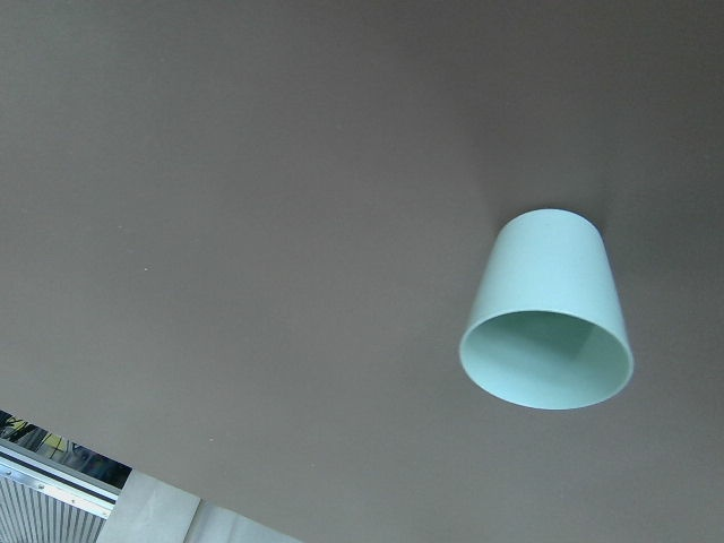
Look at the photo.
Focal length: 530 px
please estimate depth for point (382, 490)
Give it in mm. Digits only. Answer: 614
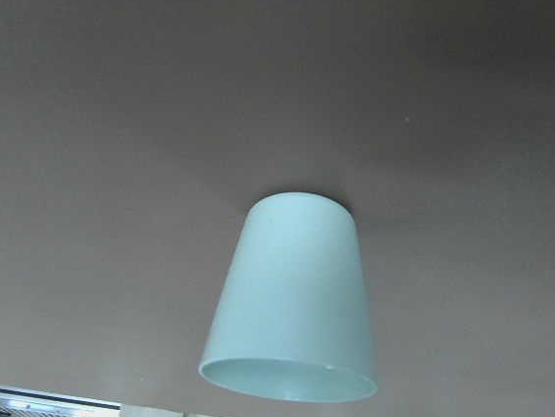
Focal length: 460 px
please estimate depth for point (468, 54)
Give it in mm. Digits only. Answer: 149
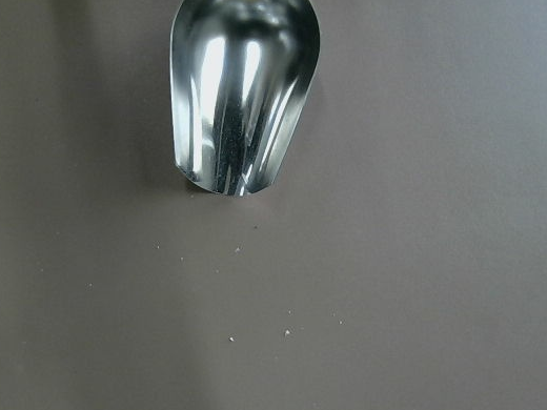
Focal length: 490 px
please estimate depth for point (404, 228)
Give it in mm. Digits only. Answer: 349
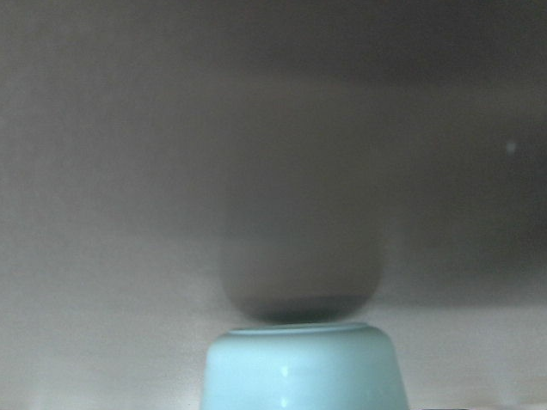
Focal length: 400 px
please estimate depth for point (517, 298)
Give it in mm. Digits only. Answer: 122
